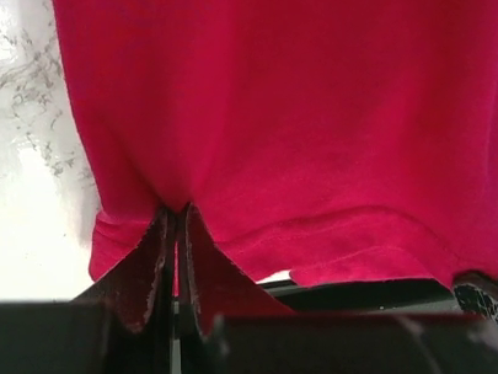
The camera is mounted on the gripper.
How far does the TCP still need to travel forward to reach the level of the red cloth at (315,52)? 2.8 centimetres.
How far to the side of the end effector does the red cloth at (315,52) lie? 3.9 centimetres right.
